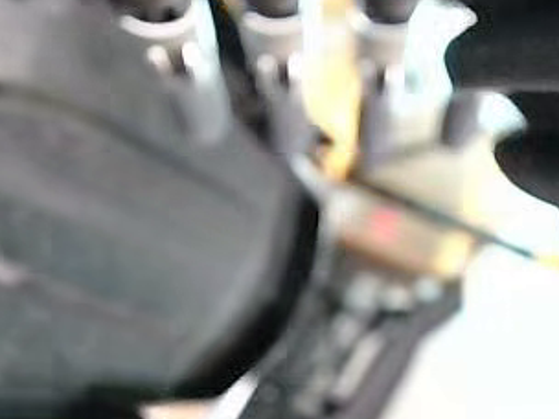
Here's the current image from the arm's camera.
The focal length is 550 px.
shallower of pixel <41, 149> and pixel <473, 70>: pixel <473, 70>
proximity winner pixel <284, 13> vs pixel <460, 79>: pixel <460, 79>
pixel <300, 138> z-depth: 0.177 m
